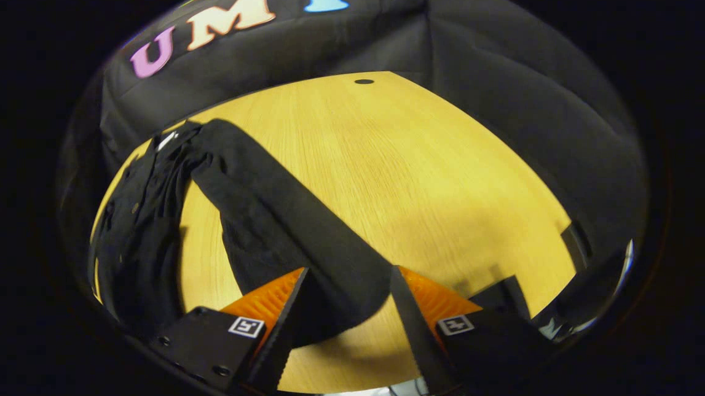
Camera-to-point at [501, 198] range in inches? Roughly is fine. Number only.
8
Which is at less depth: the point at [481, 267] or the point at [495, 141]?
point at [481, 267]
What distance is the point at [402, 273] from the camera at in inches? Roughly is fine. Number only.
5
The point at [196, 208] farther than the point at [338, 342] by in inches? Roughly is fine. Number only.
4
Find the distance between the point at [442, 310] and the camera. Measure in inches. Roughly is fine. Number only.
3
